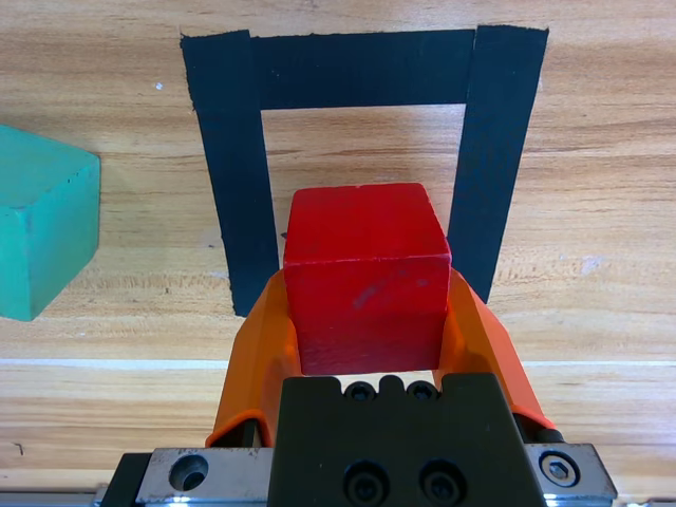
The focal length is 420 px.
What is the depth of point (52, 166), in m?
0.12
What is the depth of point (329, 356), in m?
0.12
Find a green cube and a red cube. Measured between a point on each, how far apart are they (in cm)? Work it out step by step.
Green cube: pixel (42, 235), depth ≈ 11.4 cm
Red cube: pixel (364, 275), depth ≈ 9.9 cm
Offset across the image ≈ 8.9 cm
Depth offset = 11.4 - 9.9 = 1.5 cm
Straight-line distance = √(offset across the image² + depth offset²) = √(8.9² + 1.5²) = 9.0 cm
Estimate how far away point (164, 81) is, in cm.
12.3
